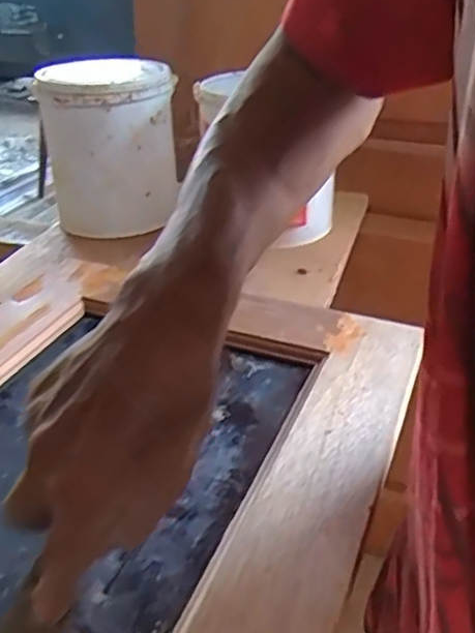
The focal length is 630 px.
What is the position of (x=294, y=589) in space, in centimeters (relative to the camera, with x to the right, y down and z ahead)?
(3.1, 15.0, 36.0)

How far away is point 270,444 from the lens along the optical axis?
1.550 feet

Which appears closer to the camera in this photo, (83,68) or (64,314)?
(64,314)

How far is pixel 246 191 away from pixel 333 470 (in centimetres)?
21.2

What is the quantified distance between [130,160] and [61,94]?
118 millimetres

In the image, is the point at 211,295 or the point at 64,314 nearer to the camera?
the point at 211,295

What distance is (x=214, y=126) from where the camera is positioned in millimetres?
363

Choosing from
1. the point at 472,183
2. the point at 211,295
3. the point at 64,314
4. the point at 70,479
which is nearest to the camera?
the point at 472,183

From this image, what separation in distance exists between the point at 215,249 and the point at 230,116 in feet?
0.322

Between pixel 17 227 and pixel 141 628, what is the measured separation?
0.738m

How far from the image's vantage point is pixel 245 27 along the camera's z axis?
44.83 inches

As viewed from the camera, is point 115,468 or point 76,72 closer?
point 115,468

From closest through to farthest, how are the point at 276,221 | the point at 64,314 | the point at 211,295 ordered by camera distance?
the point at 211,295 < the point at 276,221 < the point at 64,314

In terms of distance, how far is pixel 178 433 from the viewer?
0.944ft

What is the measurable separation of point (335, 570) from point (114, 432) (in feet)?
0.571

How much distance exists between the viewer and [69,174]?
789 mm

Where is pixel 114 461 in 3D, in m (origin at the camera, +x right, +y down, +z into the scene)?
(-0.053, 0.062, 0.273)

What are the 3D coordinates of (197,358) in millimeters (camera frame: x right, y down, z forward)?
(-19, 19, 294)

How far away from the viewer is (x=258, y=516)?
1.319 feet

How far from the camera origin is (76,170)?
2.586 ft

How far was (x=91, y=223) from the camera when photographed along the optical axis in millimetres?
823

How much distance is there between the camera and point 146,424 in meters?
0.279

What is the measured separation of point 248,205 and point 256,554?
0.665ft
